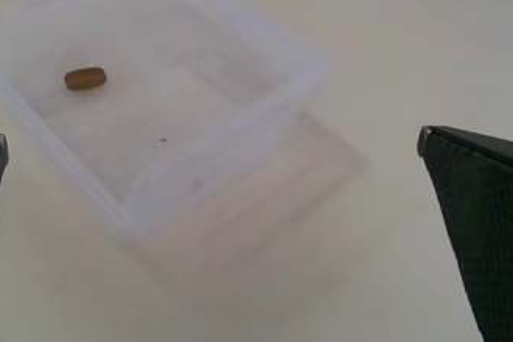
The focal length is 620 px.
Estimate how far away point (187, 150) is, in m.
0.245
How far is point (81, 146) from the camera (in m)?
0.254
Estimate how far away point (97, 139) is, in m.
0.258
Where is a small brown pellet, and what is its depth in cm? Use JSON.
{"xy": [87, 76], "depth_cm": 27.5}
